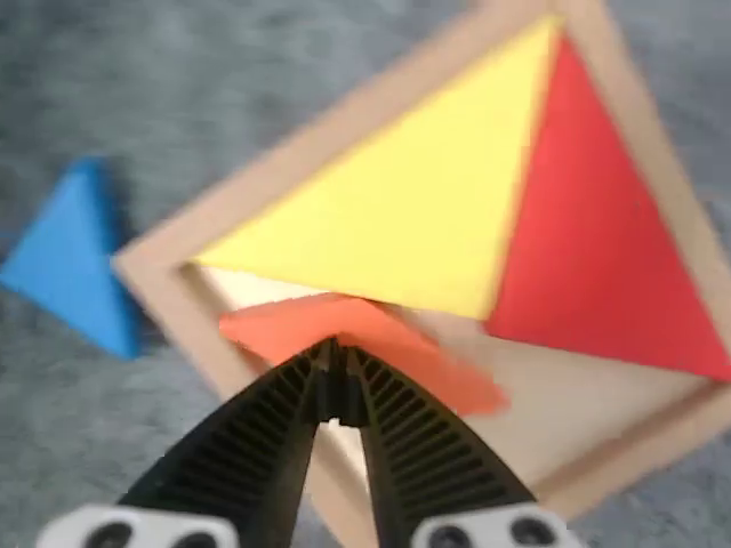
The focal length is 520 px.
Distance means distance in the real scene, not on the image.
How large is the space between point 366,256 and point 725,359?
9.7cm

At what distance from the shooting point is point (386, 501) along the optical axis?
0.264ft

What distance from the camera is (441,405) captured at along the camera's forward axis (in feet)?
0.315

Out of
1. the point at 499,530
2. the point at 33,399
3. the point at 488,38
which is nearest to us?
the point at 499,530

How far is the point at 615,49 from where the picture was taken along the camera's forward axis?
11.4cm

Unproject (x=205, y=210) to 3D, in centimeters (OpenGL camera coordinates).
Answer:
(-3.4, 1.3, -11.6)

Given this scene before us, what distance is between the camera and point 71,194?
0.116 m

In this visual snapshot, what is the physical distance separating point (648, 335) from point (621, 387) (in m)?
0.019

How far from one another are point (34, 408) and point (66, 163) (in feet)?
0.214

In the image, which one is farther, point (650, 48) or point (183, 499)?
point (650, 48)

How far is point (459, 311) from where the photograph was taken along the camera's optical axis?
0.124m

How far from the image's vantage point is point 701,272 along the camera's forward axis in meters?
0.126

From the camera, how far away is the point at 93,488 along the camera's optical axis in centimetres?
14.2

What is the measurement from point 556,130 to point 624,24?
33 millimetres

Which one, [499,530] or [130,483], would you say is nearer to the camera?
[499,530]

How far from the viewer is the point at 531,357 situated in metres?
0.135

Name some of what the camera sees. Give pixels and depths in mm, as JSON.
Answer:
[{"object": "tray", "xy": [160, 285], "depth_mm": 120}]

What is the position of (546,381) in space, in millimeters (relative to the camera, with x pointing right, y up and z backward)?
(49, -30, -137)
